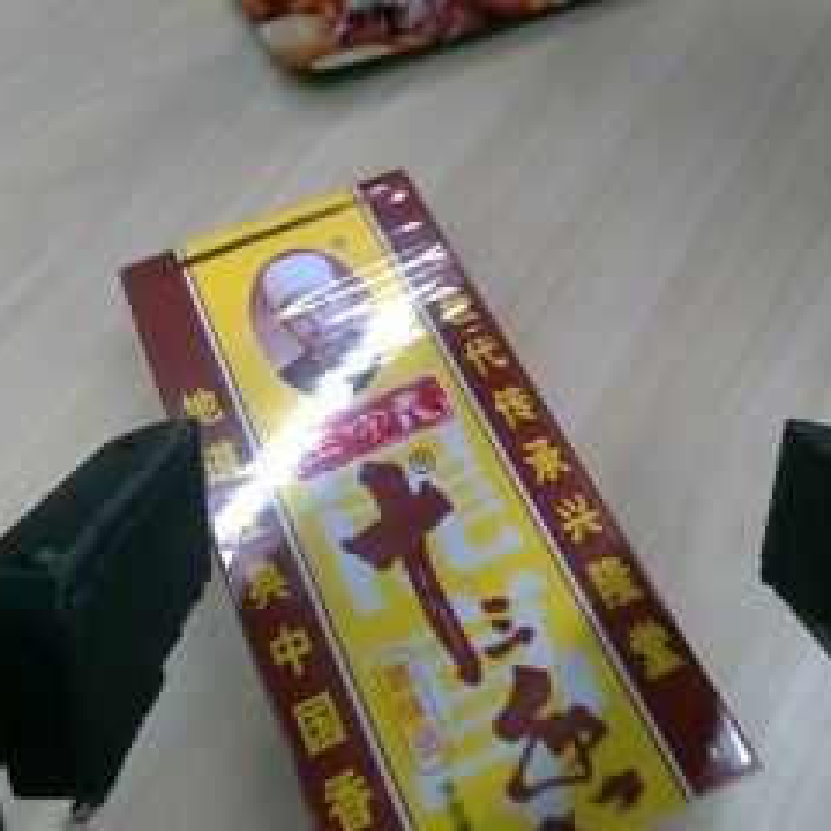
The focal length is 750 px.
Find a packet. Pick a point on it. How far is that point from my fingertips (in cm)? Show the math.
Where the fingertips would meet: at (486, 466), depth ≈ 11.4 cm
Packet: at (496, 701), depth ≈ 10.4 cm
Ahead = object depth - fingertip depth = 10.4 - 11.4 = -1.0 cm
Right of the fingertips ≈ 0.1 cm
Down from the fingertips ≈ 3.2 cm
Total distance = √(ahead² + right² + down²) = √((-1.0)² + 0.1² + 3.2²) = 3.4 cm
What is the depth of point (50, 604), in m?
0.063
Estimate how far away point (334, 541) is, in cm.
11.5
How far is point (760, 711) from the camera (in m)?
0.126
